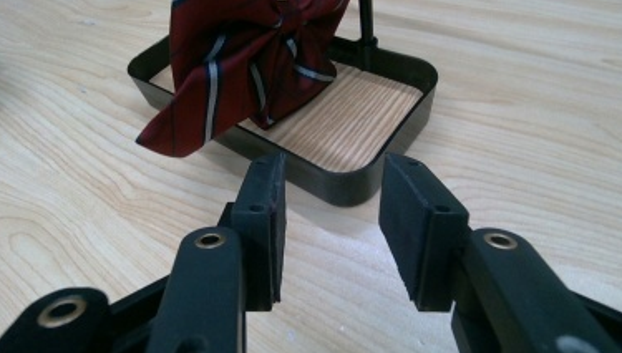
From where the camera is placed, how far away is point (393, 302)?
0.16m

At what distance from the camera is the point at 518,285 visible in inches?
2.31

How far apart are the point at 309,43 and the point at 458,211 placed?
15.2 centimetres

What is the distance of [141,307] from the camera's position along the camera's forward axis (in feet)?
0.21

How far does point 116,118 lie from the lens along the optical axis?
0.27 m

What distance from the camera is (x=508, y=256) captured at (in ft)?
0.22

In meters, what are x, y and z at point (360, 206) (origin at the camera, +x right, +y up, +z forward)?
(0.026, -0.016, 0.192)

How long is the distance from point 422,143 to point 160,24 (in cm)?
28.6

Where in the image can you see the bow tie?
(244, 47)

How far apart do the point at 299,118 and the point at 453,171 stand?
9.6 centimetres

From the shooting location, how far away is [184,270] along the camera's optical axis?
62 mm

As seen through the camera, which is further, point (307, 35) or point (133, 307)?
point (307, 35)

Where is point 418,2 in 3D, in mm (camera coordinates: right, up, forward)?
(92, 149, 306)

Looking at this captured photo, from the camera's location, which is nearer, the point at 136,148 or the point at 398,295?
the point at 398,295

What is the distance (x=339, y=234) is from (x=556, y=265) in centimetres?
9.8

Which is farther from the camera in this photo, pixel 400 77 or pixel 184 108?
pixel 400 77

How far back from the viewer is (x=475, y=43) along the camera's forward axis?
10.30 inches

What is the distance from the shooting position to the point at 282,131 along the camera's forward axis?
22.0 centimetres
